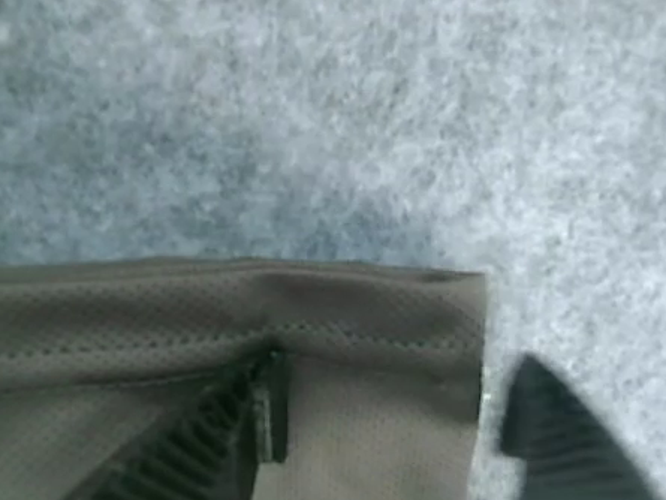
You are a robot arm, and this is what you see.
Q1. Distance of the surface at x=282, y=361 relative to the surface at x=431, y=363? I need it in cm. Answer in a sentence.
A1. It's about 2.7cm.

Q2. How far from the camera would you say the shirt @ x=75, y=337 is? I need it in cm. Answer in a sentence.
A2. It's about 11.8cm away.

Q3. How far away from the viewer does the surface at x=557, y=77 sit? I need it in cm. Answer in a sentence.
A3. The depth is 12.3cm.

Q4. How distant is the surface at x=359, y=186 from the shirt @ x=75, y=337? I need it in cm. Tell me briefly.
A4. approx 5.7cm

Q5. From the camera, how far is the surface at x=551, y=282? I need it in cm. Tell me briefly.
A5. 13.1cm or so.

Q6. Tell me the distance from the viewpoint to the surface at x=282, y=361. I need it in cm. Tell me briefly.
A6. About 12.3cm from the camera.

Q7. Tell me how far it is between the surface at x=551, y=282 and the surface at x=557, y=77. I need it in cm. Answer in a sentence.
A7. It comes to 3.9cm.

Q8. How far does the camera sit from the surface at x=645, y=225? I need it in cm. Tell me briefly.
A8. Around 12.9cm.

